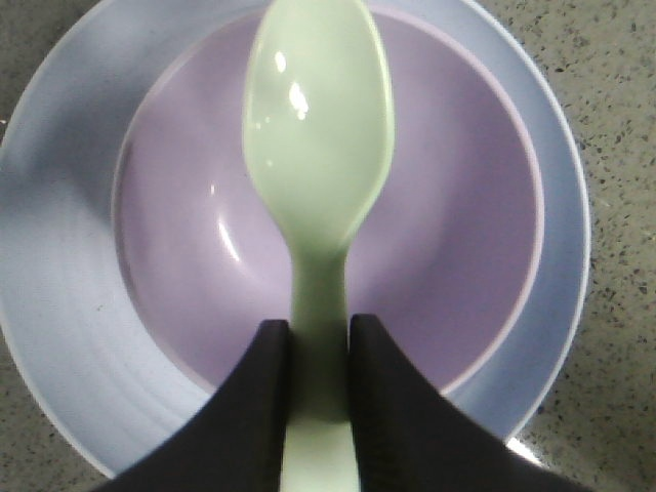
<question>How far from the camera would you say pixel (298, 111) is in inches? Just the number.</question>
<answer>5</answer>
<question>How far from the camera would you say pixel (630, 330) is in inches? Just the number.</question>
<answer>9</answer>
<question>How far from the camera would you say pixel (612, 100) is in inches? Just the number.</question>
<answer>9</answer>
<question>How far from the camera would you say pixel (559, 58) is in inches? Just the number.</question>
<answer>9</answer>
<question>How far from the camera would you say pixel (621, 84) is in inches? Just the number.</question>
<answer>9</answer>
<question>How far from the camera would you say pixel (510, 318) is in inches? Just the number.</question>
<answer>7</answer>
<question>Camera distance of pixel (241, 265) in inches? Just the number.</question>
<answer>8</answer>
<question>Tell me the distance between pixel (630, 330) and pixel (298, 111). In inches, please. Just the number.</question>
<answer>7</answer>
